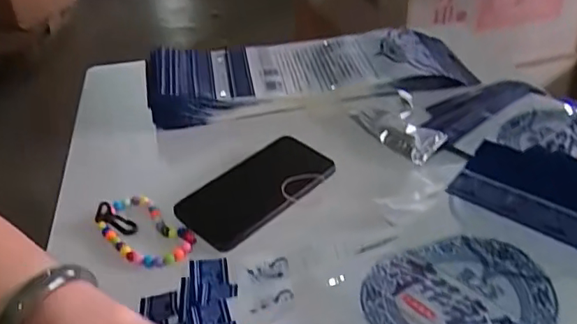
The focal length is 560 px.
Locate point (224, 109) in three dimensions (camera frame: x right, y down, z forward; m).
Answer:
(-0.075, -0.061, 0.652)

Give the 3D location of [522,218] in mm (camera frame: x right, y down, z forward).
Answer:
(173, 42, 412)

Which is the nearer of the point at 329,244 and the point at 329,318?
the point at 329,318

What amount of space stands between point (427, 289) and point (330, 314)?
0.231 feet

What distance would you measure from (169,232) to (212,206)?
6.2 cm

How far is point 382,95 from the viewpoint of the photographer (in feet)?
2.342

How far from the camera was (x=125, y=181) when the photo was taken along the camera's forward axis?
69.0 centimetres

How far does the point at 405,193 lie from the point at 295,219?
10.6 centimetres

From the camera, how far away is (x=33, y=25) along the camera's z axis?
6.554 ft

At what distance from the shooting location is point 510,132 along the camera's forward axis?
0.613m

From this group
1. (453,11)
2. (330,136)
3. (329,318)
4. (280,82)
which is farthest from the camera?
(453,11)

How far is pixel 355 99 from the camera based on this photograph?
2.309ft

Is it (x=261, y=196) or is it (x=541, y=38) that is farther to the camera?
(x=541, y=38)

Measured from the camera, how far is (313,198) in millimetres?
546

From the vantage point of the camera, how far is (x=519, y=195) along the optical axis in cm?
42.3

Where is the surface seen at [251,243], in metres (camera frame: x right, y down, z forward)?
(-0.033, 0.073, 0.499)

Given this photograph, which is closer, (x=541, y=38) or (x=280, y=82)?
(x=280, y=82)

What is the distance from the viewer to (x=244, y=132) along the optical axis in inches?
25.96

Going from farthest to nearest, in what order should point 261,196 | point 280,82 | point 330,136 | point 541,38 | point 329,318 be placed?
point 541,38, point 280,82, point 330,136, point 261,196, point 329,318

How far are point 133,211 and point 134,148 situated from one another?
5.88 inches

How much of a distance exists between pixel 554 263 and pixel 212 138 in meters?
0.405

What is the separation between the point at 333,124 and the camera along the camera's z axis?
67.4 centimetres

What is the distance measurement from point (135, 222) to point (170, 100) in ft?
0.572
